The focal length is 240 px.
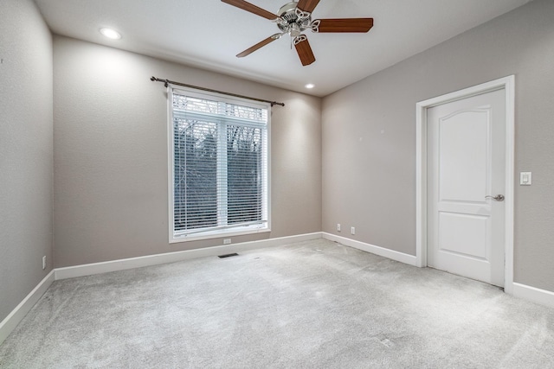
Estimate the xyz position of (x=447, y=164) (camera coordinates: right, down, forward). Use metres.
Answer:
(2.14, -0.25, 3.03)

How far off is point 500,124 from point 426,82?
3.28ft

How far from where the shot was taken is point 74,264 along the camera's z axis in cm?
288

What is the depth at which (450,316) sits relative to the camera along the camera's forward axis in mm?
2020

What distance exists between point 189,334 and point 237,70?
3.47 m

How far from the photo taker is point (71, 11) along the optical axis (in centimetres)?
243

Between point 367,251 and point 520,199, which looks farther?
point 367,251

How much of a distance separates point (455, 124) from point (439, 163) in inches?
19.7

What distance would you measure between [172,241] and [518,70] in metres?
4.48

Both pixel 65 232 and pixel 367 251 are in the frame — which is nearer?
pixel 65 232

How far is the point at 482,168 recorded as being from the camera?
107 inches

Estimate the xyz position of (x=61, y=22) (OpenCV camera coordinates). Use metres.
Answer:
(-2.32, -1.74, 2.59)

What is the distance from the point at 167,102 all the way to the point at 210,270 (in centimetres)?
240

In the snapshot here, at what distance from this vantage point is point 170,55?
10.8ft

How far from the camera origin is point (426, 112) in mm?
3227

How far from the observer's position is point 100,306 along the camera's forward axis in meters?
2.21

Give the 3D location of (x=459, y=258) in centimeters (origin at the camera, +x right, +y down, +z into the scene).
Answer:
(222, 91, 294)

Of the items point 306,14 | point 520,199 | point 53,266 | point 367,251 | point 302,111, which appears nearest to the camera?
point 306,14

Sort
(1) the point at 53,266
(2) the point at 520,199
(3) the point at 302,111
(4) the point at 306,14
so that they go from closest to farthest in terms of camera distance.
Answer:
(4) the point at 306,14, (2) the point at 520,199, (1) the point at 53,266, (3) the point at 302,111

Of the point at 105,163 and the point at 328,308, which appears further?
the point at 105,163

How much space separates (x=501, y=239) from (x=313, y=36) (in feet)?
10.1

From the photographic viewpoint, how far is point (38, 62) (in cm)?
240

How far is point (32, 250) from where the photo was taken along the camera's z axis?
2256mm
